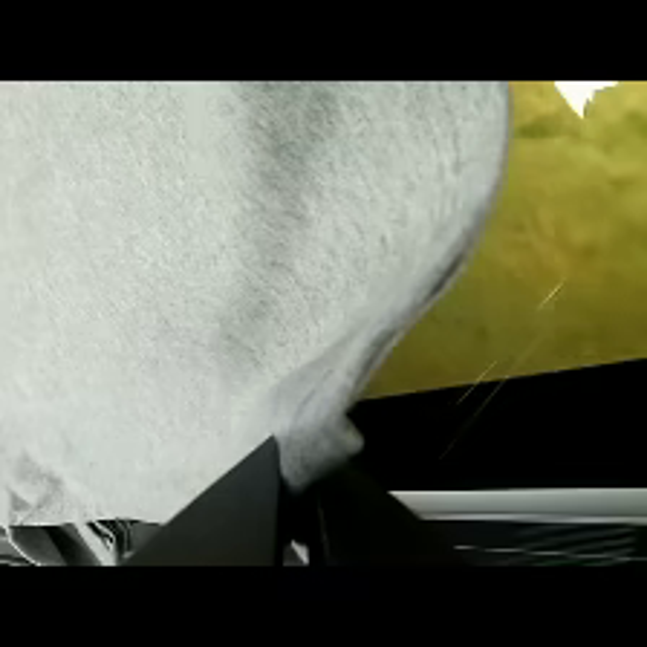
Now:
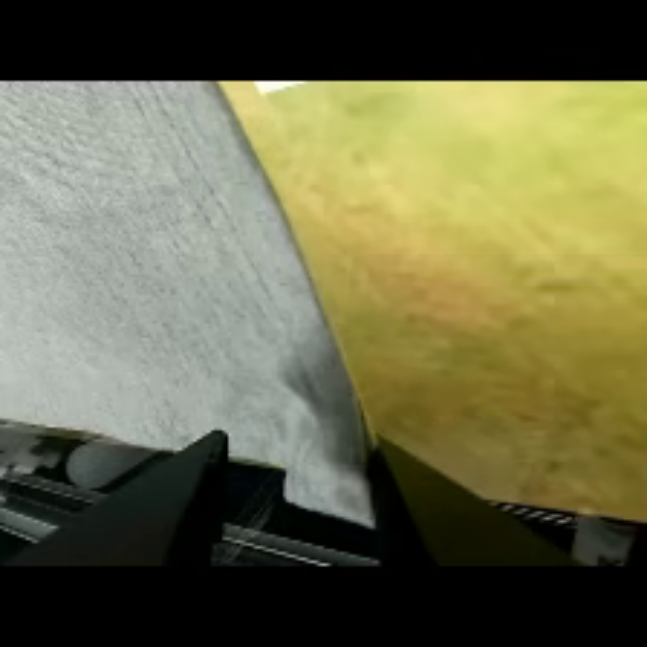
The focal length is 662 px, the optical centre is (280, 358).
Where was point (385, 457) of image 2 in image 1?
on the gripper
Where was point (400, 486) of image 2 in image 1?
on the gripper
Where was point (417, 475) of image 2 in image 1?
on the gripper
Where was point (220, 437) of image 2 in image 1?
on the gripper
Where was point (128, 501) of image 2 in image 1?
on the gripper
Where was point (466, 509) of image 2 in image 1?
on the gripper
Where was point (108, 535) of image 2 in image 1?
on the gripper
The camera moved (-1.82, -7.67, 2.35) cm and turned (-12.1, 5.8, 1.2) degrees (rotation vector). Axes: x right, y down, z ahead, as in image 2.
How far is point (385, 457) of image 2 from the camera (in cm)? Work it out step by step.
Match in image 1: it moves with the camera, so can't triangulate
Depth ≈ 14.5 cm
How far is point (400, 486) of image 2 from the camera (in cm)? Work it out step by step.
Match in image 1: it moves with the camera, so can't triangulate
Depth ≈ 12.9 cm
